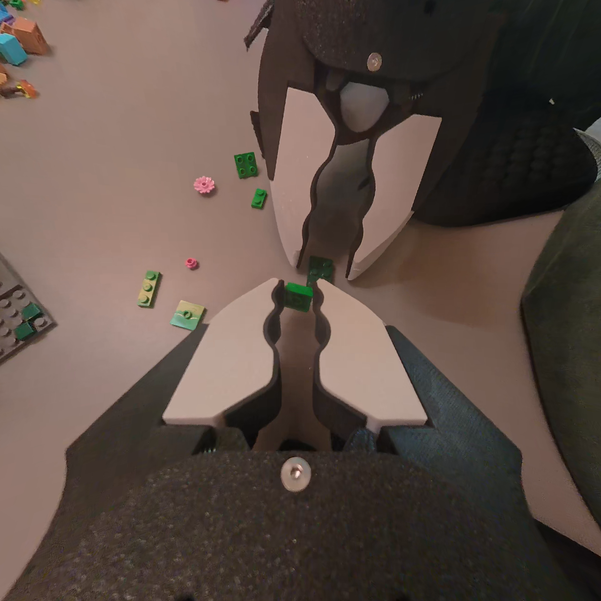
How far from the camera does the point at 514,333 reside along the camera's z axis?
0.174m

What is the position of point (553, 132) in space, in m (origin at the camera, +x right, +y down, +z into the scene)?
(0.217, -0.144, 0.216)

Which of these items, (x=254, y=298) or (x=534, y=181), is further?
(x=534, y=181)

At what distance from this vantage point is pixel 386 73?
105 mm

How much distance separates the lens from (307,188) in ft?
0.446

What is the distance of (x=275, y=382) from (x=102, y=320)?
142mm

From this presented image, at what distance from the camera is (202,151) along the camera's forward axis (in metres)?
0.206

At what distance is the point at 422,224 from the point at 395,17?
0.421 ft

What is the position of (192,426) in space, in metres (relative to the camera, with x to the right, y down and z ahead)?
(-0.026, 0.031, 0.061)

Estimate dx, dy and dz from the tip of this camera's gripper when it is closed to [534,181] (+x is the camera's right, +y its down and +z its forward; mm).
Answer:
(182, -83, 51)

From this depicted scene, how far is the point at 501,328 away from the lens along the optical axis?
0.174 m

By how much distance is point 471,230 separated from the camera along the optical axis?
0.659 ft

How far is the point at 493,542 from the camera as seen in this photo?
0.135 ft

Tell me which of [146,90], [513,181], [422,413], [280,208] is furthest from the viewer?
[146,90]

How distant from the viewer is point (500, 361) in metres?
0.166

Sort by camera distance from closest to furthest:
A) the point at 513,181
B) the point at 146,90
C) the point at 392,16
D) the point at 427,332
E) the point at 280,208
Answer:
the point at 392,16, the point at 280,208, the point at 427,332, the point at 513,181, the point at 146,90

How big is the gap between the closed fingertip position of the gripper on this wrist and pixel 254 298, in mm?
41

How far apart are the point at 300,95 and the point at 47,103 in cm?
24.1

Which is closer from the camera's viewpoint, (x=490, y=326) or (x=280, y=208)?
(x=280, y=208)

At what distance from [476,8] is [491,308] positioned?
0.159m

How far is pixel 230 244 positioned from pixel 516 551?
0.182 m

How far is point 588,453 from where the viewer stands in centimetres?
13.7

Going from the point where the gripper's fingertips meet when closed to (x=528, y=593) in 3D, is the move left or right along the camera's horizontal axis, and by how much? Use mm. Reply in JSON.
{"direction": "right", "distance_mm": 35}

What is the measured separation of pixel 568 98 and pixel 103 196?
41.4 cm

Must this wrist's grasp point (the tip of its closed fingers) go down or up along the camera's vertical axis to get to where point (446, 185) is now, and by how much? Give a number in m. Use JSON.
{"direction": "up", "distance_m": 0.077}

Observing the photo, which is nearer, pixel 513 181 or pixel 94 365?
pixel 94 365

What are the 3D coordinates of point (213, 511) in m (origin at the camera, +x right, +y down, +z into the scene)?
(-0.015, 0.037, 0.044)
